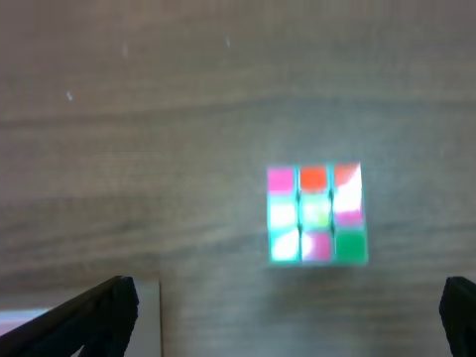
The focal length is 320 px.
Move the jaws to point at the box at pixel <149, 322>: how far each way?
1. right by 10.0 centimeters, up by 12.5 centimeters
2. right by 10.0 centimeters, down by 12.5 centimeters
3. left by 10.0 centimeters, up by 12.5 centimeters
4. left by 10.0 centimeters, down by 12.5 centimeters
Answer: 4. left by 10.0 centimeters, down by 12.5 centimeters
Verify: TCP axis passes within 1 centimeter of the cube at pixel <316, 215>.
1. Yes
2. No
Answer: 2. No
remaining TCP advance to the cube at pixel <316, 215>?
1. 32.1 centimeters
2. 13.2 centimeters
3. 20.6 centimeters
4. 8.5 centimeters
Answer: 4. 8.5 centimeters
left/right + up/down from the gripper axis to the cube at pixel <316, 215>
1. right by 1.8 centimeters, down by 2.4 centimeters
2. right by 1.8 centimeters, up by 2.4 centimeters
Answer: 1. right by 1.8 centimeters, down by 2.4 centimeters
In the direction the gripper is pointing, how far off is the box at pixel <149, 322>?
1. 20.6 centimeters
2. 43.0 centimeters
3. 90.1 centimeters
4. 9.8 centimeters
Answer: 4. 9.8 centimeters
